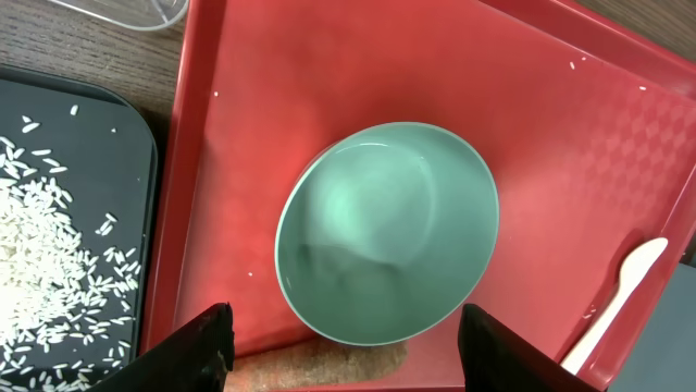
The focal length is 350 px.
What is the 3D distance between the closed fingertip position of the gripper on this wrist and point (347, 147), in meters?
0.12

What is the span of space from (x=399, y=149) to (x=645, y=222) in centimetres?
24.8

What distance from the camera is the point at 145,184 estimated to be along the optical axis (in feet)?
0.58

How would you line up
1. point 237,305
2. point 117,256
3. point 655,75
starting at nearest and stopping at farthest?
point 117,256
point 237,305
point 655,75

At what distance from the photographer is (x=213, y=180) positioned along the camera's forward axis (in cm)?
18.5

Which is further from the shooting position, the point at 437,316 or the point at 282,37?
the point at 437,316

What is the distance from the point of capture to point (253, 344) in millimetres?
223

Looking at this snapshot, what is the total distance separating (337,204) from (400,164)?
0.145 ft

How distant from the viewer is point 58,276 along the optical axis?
176 mm

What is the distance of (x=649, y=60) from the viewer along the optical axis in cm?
23.3

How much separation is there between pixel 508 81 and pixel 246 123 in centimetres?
16.0

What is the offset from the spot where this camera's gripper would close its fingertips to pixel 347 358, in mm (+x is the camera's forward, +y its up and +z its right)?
(125, -67, 0)

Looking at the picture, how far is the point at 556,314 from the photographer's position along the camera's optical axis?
30.0 centimetres

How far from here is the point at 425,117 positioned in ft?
0.69

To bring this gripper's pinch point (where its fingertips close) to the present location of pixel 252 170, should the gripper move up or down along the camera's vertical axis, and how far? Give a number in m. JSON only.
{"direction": "up", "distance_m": 0.048}

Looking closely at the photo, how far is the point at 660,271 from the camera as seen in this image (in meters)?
0.31

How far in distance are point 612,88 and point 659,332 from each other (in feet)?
0.84

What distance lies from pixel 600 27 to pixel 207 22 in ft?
0.73

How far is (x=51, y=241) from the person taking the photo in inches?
6.72

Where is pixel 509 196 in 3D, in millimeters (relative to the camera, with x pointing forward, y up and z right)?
(246, 0, 112)

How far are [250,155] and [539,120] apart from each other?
187mm

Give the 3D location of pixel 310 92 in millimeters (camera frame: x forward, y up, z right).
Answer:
(186, 55, -20)

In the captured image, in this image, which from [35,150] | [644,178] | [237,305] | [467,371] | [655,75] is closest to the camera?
[467,371]

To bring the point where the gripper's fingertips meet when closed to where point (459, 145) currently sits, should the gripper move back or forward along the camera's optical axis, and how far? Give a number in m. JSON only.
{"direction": "forward", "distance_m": 0.071}

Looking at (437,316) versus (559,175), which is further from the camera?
(559,175)

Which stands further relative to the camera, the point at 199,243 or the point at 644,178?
the point at 644,178

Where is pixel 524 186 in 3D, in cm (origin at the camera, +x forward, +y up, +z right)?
(24.7, 0.7, 12.4)
